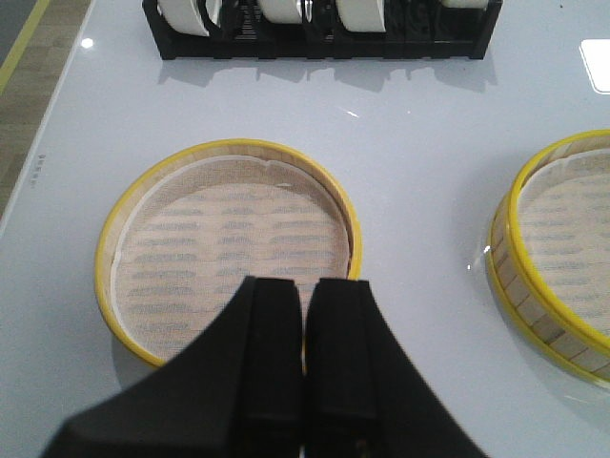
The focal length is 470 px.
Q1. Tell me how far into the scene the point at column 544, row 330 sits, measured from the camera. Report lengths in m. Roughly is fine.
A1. Somewhere near 0.37 m.

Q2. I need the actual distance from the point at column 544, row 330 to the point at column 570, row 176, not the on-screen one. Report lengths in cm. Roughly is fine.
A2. I get 16 cm.

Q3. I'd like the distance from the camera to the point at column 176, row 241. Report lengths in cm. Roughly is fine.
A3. I'd say 44 cm.

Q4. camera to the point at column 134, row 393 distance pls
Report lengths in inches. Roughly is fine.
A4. 3 in or so.

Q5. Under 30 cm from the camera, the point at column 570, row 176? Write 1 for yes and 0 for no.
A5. 0

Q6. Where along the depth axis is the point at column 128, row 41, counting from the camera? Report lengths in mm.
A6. About 622 mm.

